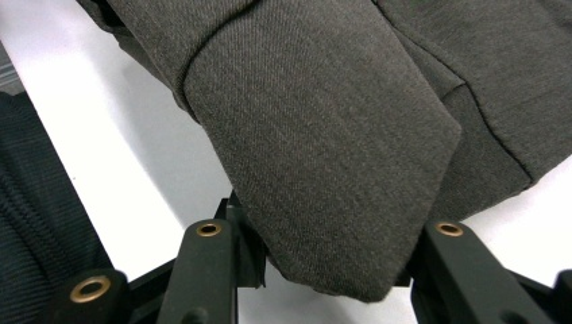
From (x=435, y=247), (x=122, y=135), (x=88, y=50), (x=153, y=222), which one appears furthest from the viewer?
(x=88, y=50)

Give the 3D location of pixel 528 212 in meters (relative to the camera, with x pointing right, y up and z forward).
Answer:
(0.113, -0.024, 0.135)

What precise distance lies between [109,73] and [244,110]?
14.3cm

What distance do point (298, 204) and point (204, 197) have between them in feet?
0.25

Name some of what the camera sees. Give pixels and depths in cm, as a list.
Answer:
- garment [324,155]: 6.8 cm

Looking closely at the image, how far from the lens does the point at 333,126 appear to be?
0.07 m

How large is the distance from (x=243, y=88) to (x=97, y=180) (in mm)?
106

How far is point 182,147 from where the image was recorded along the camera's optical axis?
0.481ft

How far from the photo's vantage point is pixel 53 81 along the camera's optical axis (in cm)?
16.4

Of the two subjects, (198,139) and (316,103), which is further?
(198,139)

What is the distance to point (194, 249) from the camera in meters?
0.07

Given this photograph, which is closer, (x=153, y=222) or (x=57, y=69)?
(x=153, y=222)

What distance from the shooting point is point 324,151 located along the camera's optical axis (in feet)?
0.22

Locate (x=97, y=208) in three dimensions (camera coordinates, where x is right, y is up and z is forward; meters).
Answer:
(-0.083, -0.021, 0.129)

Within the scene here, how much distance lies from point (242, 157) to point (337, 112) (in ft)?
0.08

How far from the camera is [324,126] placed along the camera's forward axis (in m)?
0.07

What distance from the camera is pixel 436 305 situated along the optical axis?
2.59 inches

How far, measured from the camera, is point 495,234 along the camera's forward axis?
0.427 ft
